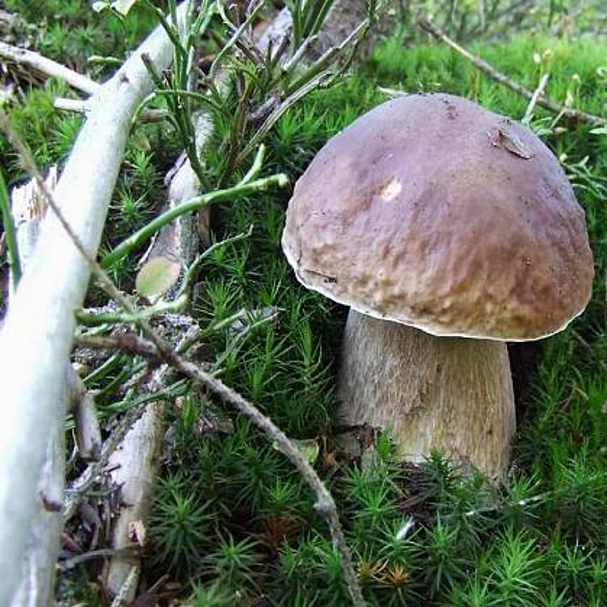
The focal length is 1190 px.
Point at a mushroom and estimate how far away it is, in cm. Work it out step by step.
Position in the image: (438, 268)
Edge pixels: (426, 94), (452, 457)
Size in the image = sqrt((452 - 426)^2 + (457 - 94)^2) = 364 px
True size ≈ 11.2 cm
Distance from the camera = focal length * true size / size in the image = 1190 * 11.2 / 364 = 36.6 cm
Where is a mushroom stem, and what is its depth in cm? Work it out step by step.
Position in the image: (429, 391)
Edge pixels: (344, 349), (512, 433)
Size in the image = sqrt((512 - 344)^2 + (433 - 349)^2) = 188 px
True size ≈ 6.3 cm
Distance from the camera = focal length * true size / size in the image = 1190 * 6.3 / 188 = 39.9 cm
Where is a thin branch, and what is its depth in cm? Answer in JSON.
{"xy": [529, 91], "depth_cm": 50.4}
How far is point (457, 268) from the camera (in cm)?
35.4
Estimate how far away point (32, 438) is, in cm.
26.6
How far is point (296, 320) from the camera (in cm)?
40.6
